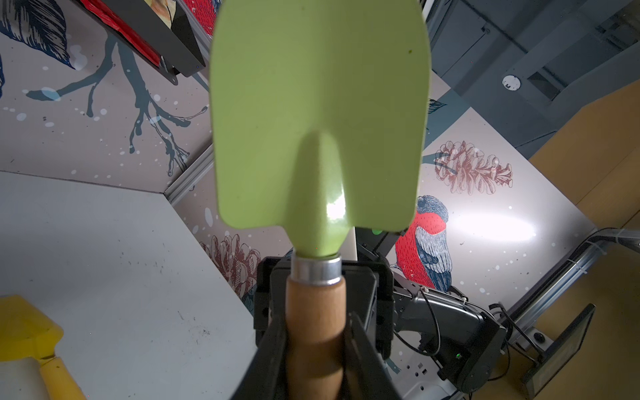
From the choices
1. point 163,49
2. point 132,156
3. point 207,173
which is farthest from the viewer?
point 207,173

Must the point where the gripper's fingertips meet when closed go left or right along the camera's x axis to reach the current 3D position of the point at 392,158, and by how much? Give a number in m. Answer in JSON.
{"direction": "right", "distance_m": 0.024}

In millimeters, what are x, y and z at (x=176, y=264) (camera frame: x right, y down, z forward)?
(-359, 167, 577)

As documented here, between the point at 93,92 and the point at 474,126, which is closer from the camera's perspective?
the point at 93,92

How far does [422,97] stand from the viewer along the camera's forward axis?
66 mm

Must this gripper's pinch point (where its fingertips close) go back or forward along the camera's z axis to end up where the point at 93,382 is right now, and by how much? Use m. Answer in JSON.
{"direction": "forward", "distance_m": 0.203}

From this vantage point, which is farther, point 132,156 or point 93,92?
point 132,156

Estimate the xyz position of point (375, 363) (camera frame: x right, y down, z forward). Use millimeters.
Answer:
(18, 47, 67)

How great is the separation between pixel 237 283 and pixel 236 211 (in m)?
0.799

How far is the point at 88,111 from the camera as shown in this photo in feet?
1.568

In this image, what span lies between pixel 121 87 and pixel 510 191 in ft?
3.570

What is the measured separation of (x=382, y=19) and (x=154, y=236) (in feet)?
2.297

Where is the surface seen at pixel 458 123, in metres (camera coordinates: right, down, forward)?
(0.470, -0.223, 0.742)

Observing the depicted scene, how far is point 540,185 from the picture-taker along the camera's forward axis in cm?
70.0

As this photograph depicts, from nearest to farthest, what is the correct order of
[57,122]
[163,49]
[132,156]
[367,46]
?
1. [367,46]
2. [163,49]
3. [57,122]
4. [132,156]

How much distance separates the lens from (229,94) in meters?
0.062

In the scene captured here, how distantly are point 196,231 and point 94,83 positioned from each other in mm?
486

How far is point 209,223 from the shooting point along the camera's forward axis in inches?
31.84

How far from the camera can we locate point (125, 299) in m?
0.409

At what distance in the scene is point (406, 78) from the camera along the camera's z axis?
6.5cm

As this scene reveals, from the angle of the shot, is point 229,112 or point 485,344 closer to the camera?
point 229,112

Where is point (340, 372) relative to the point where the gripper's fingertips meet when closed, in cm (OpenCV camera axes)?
(0.8, 0.4, -2.2)

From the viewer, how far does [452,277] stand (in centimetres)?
71.2

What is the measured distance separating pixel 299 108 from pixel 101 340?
47.6 centimetres

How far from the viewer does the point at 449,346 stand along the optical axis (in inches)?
14.13

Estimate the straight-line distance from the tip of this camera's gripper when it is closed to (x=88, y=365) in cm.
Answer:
41.1

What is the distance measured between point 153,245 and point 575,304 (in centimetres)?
117.0
